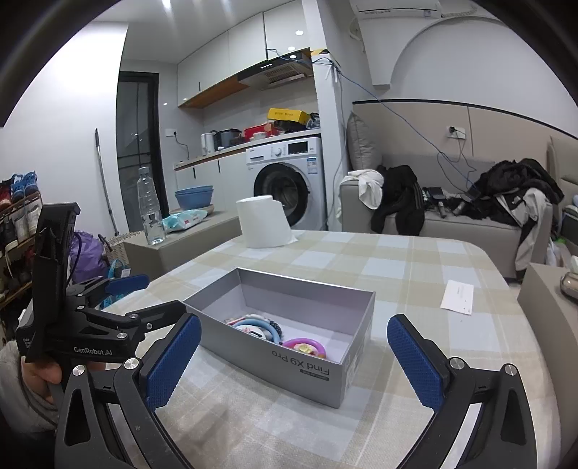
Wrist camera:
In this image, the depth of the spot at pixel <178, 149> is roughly 2.14 m.
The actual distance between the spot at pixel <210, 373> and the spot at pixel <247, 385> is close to 0.05 m.
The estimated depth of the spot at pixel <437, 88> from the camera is 1.17 m.
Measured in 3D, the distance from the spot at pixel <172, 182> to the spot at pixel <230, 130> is 0.95 m.
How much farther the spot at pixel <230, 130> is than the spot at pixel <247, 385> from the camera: 1.62 m.
